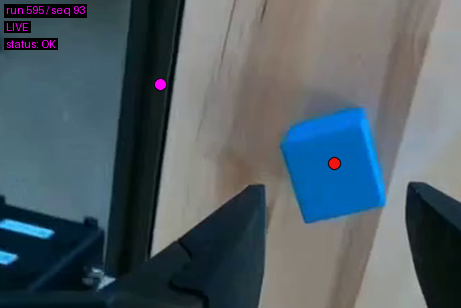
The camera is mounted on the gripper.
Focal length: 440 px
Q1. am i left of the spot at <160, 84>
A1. No.

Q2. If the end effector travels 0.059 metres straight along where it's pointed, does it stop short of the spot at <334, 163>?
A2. No.

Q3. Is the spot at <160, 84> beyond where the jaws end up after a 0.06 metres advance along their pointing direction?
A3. Yes.

